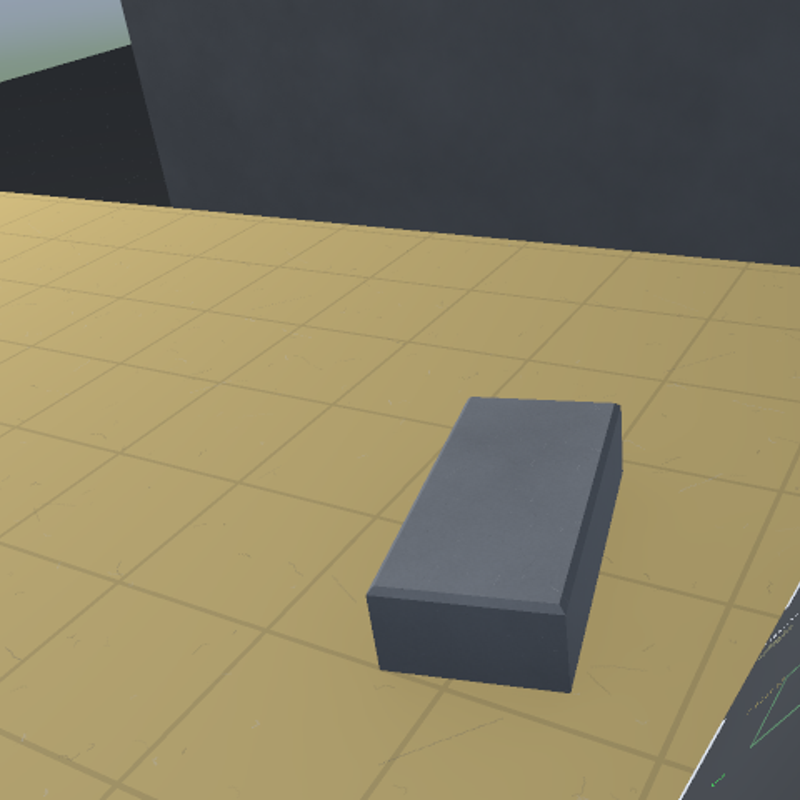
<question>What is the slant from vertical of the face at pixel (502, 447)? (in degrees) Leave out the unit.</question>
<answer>90</answer>
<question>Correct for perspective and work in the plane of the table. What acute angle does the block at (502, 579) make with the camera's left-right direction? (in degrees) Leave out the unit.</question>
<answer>72</answer>
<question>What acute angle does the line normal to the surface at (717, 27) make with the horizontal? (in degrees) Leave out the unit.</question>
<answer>0</answer>
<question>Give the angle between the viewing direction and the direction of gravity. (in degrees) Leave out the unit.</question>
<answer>61</answer>
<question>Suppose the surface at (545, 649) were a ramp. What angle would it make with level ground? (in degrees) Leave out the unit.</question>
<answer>90</answer>
